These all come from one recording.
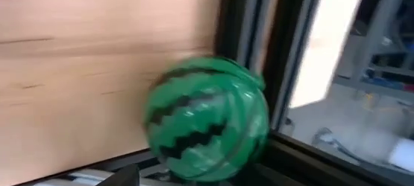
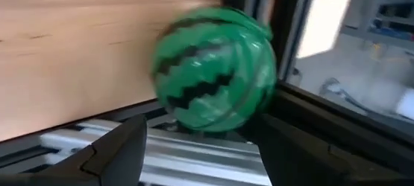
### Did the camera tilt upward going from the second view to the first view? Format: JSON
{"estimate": "yes"}

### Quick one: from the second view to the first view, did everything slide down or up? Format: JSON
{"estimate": "down"}

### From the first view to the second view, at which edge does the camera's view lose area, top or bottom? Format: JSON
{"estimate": "top"}

